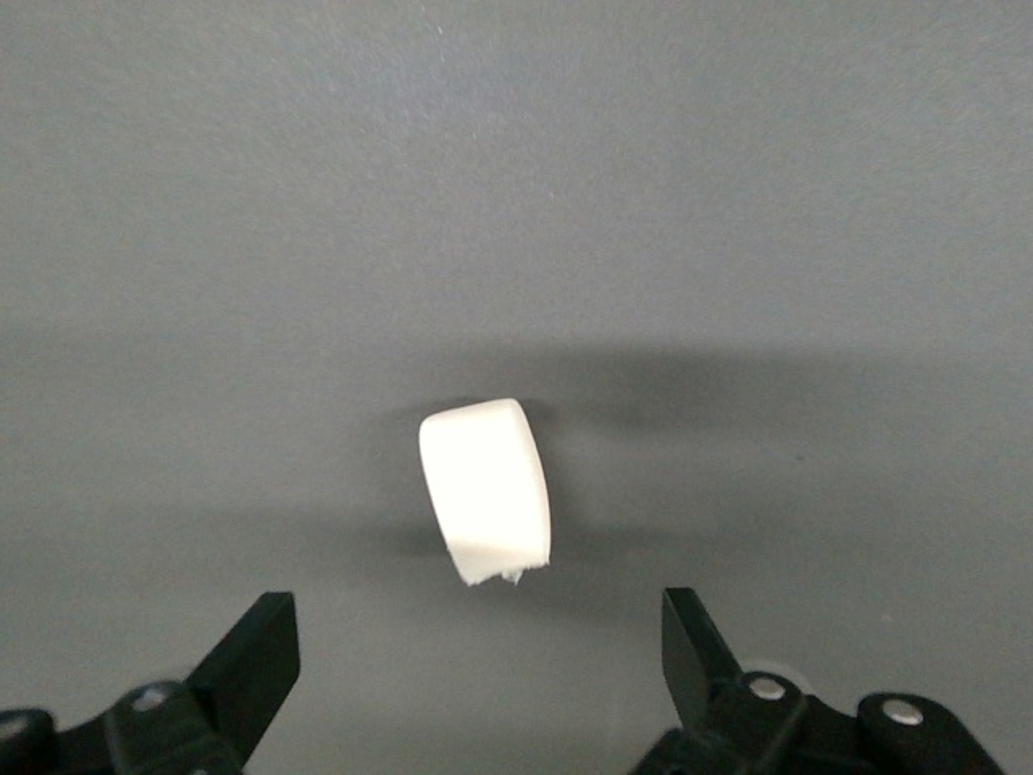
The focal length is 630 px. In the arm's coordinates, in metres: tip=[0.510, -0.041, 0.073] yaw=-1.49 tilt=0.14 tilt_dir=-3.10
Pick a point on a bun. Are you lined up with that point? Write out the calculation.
Bun: at (485, 488)
Where the gripper would land: (491, 548)
Offset right in the image ≈ -0.001 m
Offset up in the image ≈ 0.021 m
Image right, in the arm's axes = (cos(yaw), sin(yaw)) = (cos(-1.49), sin(-1.49)) = (0.081, -0.997)
Image up, in the arm's axes = (-sin(yaw), cos(yaw)) = (0.997, 0.081)
Move = offset right × image right + offset up × image up = -0.001 × (0.081, -0.997) + 0.021 × (0.997, 0.081) = (0.021, 0.003) m
Goal = tip + move = (0.510, -0.041) + (0.021, 0.003) = (0.531, -0.038) m
Length of the move = √(0.021² + 0.003²) = 0.021 m
Lined up (within 0.02 m)? 0.021 ≥ 0.02, so no
